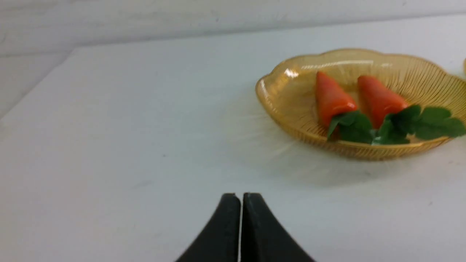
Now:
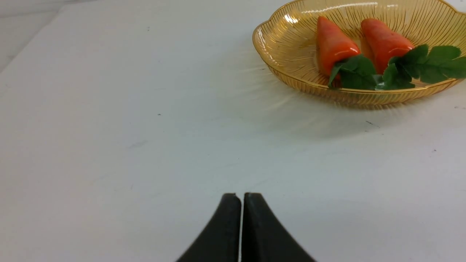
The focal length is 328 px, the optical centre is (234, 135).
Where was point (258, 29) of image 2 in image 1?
[261, 80]
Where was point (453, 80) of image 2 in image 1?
[446, 138]
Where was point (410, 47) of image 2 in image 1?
[404, 105]
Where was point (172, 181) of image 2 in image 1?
[173, 224]
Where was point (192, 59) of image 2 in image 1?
[197, 105]
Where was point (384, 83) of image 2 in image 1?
[381, 138]
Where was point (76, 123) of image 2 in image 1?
[81, 161]
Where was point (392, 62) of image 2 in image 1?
[388, 118]
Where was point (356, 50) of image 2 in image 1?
[353, 105]
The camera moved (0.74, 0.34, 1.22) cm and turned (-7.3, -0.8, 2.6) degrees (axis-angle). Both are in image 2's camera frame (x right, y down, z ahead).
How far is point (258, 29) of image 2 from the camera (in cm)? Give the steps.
In image 1: (261, 80)
Lens distortion: small
Without the rotation = (261, 80) rotated by (7.3, 0.8, -2.6) degrees = (263, 34)
Parallax in x = 263 − 258 = 5 px, too small to triangulate
Depth ≈ 39.8 cm
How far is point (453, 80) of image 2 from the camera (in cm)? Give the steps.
In image 1: (446, 138)
Lens distortion: small
Without the rotation = (446, 138) rotated by (7.3, 0.8, -2.6) degrees = (453, 86)
Parallax in y = 86 − 80 = 6 px, too small to triangulate
Depth ≈ 29.8 cm
